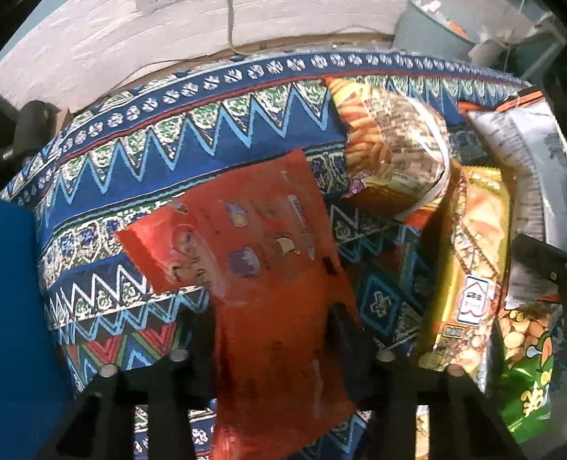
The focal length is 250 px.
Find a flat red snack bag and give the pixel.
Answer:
(250, 263)

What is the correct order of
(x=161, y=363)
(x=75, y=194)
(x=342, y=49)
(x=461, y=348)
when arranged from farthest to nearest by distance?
(x=342, y=49) → (x=75, y=194) → (x=461, y=348) → (x=161, y=363)

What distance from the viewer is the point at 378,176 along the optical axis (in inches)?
4.49

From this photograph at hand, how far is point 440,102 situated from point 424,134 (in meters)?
0.107

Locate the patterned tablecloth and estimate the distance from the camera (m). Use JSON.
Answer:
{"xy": [128, 161], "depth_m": 0.128}

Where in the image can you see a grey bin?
[431,25]

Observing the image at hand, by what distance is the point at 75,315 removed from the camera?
0.100 meters

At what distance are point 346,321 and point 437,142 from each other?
0.318 feet

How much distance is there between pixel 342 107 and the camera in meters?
0.115

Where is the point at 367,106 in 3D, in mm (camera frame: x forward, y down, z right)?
(107, -62, 42)

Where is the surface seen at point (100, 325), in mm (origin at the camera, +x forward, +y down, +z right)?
(103, 52, -102)

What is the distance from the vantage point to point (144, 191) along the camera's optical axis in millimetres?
127

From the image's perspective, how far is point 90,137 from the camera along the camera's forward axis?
12.4 centimetres

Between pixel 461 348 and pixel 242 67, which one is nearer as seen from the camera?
pixel 461 348

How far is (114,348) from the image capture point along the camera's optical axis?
101 mm

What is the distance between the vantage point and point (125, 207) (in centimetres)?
12.3

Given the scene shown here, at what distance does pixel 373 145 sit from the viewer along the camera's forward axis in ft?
0.382

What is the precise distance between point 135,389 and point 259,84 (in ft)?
0.554

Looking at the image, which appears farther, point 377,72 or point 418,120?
point 377,72

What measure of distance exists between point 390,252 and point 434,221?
3.4cm
